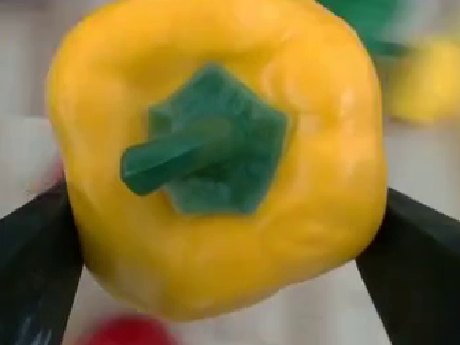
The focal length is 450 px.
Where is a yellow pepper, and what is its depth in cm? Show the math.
Position in the image: (216, 118)
Edge pixels: (66, 177), (380, 101)
Span in the image = √((380 - 66)² + (177 - 101)²) = 323 px
Real span ≈ 6.0 cm
Distance = focal length × real span / span in the image = 450 × 6.0 / 323 = 8.4 cm
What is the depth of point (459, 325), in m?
0.068
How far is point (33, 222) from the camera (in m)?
0.079
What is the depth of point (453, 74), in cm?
28.8
